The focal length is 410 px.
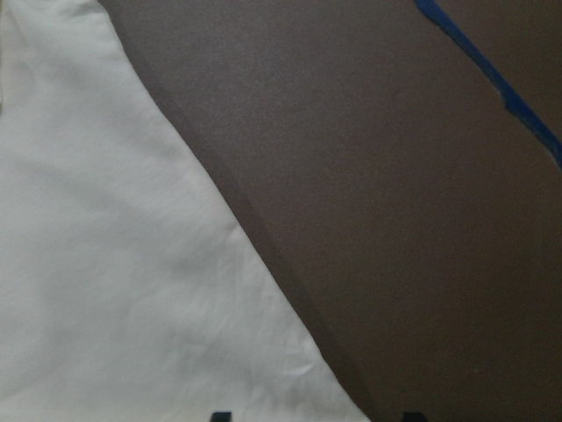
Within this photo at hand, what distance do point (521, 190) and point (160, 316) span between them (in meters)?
0.167

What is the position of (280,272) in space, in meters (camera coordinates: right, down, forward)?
(-0.001, 0.027, 0.176)

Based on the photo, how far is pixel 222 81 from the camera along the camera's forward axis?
0.679 ft

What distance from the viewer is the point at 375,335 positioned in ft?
0.545

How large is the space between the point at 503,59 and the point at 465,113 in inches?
1.50

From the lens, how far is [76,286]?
0.176 m

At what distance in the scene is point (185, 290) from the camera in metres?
0.170

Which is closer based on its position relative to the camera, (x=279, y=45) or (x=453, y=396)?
(x=453, y=396)

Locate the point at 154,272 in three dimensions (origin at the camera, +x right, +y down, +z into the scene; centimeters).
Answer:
(-5.5, 2.7, 17.4)

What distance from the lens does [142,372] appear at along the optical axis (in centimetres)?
16.2

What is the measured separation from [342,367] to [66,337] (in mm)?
115

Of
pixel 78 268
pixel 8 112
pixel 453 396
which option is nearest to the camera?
pixel 453 396

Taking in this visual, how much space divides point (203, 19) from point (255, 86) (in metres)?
0.052

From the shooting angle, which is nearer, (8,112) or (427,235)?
(427,235)

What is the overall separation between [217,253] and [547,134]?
0.531 ft

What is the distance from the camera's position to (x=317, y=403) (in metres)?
0.153

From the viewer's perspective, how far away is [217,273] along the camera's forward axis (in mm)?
170

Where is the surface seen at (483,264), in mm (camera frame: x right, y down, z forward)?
(86, 23, 173)

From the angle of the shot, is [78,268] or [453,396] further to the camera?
[78,268]

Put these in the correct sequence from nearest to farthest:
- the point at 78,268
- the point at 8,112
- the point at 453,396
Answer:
1. the point at 453,396
2. the point at 78,268
3. the point at 8,112

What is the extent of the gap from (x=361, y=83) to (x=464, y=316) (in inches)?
4.63

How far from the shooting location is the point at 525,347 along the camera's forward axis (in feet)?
0.530

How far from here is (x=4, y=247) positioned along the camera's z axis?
183mm
